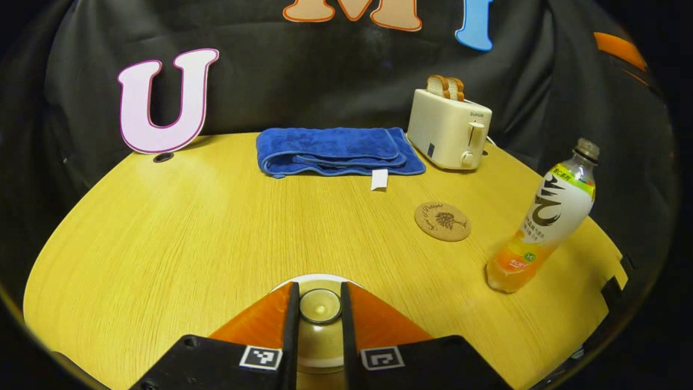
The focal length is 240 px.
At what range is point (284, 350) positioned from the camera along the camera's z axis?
0.242 ft

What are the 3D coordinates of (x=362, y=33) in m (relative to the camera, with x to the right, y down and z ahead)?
(0.049, -0.420, 0.431)

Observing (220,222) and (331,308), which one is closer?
(331,308)

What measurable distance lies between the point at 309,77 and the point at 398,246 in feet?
1.513

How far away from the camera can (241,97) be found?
19.34 inches

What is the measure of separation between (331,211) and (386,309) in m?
0.231

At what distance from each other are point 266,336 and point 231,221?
24.4cm

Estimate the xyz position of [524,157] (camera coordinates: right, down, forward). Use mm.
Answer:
(675, -147, 706)

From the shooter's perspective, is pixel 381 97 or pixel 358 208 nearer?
pixel 358 208

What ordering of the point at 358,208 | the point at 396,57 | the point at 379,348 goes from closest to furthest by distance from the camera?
1. the point at 379,348
2. the point at 358,208
3. the point at 396,57

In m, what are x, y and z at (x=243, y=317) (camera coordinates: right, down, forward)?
(-0.050, 0.071, 0.098)

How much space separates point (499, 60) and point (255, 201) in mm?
762

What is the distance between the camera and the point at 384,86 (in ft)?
1.757

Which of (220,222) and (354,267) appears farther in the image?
(220,222)

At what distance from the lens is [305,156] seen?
16.57 inches

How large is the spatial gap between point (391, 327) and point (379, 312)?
0.016 meters

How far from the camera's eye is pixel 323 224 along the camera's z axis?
1.029 ft

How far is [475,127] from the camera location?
390mm

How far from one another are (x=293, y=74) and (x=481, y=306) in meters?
0.597

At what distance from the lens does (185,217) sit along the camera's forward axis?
0.936 feet

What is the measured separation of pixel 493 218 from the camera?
1.141 ft

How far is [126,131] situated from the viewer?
401 millimetres

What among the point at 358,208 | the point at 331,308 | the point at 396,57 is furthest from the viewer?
the point at 396,57
